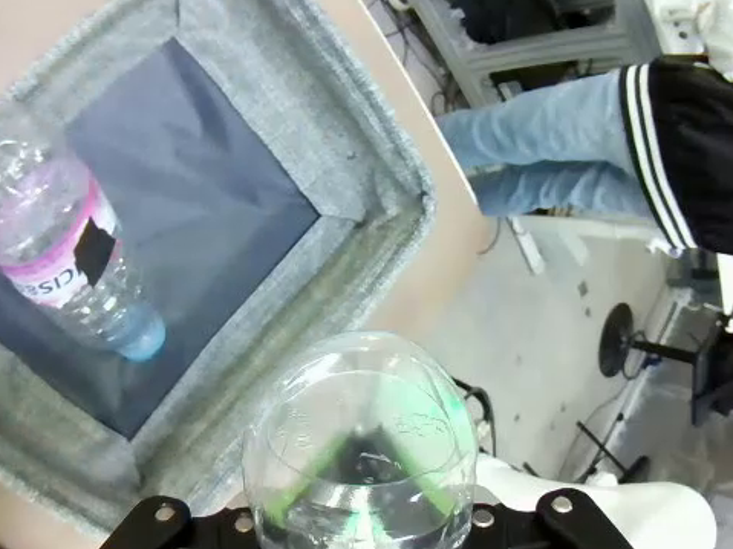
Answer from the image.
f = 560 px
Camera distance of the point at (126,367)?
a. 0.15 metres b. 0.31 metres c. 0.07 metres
b. 0.31 metres

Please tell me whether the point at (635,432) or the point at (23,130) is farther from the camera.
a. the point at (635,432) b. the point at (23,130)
a. the point at (635,432)

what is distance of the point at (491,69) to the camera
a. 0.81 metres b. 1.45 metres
b. 1.45 metres

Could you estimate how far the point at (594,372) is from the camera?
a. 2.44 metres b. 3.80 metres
a. 2.44 metres

